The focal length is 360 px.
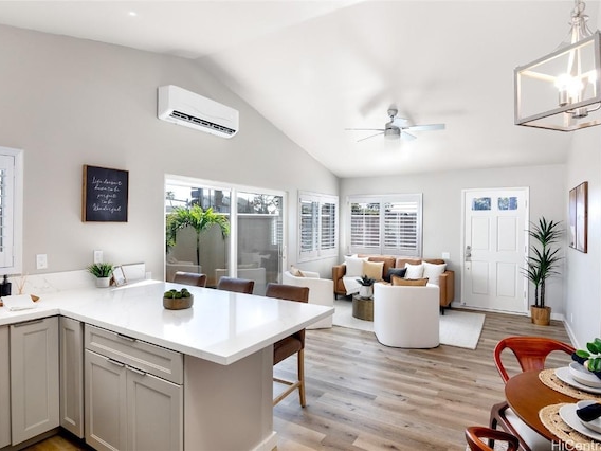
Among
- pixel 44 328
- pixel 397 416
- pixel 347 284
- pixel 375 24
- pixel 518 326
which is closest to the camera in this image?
pixel 44 328

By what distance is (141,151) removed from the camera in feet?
12.1

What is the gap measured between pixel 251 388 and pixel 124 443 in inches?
29.6

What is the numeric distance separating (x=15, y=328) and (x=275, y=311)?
1.63 metres

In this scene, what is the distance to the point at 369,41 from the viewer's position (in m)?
3.56

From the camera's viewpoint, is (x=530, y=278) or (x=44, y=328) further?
(x=530, y=278)

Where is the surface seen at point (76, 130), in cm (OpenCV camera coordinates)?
(-196, -83, 314)

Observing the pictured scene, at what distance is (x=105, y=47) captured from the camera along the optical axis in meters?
3.32

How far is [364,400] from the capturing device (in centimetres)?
305

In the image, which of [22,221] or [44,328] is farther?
[22,221]

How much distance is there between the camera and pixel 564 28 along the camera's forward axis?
123 inches

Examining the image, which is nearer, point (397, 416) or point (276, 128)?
point (397, 416)

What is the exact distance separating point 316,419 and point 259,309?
3.50 ft

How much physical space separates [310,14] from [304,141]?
297 centimetres

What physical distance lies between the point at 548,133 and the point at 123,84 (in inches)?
213

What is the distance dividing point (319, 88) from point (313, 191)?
101 inches

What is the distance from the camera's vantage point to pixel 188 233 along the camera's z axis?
4.38 meters

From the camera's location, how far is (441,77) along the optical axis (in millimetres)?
3986

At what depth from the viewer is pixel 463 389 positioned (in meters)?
3.28

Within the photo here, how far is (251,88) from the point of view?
469cm

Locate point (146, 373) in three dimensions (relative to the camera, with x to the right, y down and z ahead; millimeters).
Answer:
(-809, 776, 1882)

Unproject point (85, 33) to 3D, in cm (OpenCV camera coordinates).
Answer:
(-183, -163, 305)

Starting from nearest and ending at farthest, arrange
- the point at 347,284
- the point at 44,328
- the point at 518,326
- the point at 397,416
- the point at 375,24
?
the point at 44,328, the point at 397,416, the point at 375,24, the point at 518,326, the point at 347,284
